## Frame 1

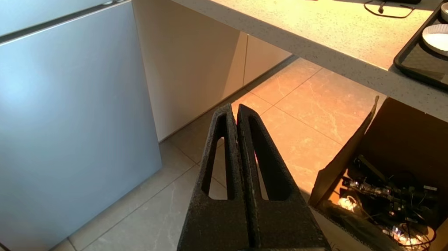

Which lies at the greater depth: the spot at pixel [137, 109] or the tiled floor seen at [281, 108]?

tiled floor seen at [281, 108]

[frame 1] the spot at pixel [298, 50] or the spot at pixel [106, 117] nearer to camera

spot at pixel [298, 50]

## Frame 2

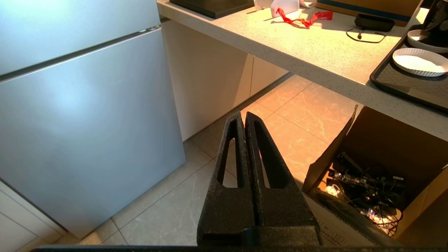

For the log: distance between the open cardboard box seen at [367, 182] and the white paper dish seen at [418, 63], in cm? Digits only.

72.2

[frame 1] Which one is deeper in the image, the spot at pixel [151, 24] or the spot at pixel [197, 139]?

spot at pixel [197, 139]

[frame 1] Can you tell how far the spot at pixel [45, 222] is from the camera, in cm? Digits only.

94.3

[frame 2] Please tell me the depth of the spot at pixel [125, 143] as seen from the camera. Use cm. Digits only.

91.4

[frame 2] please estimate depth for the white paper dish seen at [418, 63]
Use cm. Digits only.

48.9

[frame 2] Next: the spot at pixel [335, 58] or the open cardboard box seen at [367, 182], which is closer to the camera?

spot at pixel [335, 58]

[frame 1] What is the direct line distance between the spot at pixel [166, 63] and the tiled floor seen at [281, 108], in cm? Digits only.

76.9

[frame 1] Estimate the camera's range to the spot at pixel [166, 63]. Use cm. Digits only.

107.9

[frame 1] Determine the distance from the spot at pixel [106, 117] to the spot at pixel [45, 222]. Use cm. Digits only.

43.1

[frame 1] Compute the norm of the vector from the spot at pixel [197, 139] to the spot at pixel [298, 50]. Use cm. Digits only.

96.6

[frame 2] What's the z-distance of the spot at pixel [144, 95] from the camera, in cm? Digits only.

86.3

